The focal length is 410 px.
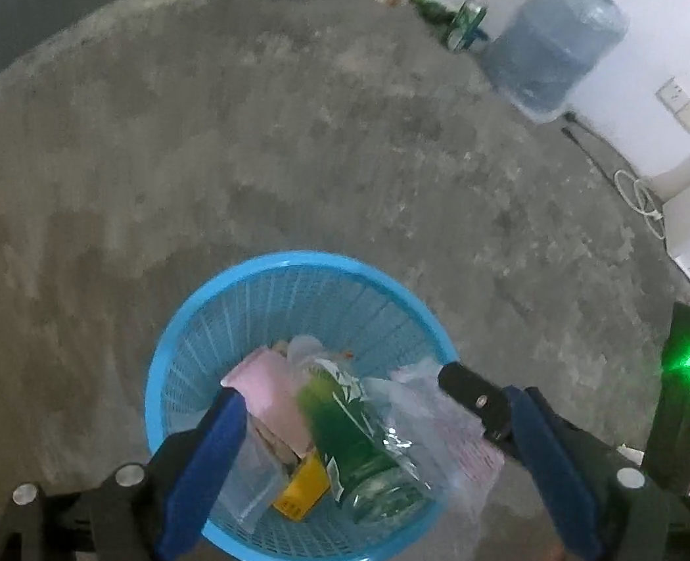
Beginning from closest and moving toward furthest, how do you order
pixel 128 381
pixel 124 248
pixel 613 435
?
pixel 128 381 < pixel 124 248 < pixel 613 435

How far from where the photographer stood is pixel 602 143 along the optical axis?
100.4 cm

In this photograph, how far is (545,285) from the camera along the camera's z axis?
70.6 cm

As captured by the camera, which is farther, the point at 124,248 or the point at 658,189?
the point at 658,189

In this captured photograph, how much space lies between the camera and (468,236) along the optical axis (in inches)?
27.18

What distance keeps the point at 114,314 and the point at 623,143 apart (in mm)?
1326

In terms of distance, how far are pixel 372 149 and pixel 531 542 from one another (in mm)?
734

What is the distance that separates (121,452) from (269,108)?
594 millimetres

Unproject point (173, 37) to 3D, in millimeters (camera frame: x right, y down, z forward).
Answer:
(-367, -506, 679)

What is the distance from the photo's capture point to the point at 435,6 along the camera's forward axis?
906mm

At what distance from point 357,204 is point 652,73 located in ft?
3.00

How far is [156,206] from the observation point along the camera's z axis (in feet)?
1.78

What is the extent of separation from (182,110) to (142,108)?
75 mm

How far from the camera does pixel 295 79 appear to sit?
71.7 centimetres

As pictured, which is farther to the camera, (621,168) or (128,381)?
(621,168)

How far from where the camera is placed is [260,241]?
1.873ft

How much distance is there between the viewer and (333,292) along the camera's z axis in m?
0.38

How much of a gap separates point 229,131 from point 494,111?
24.73 inches

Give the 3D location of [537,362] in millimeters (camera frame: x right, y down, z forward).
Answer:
(332, 142, 634)

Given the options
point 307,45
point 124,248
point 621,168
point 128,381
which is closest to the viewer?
point 128,381

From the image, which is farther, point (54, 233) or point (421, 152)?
point (421, 152)

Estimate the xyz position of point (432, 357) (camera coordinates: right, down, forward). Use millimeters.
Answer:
(81, 71, 365)

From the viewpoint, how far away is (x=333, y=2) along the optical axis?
0.87 metres
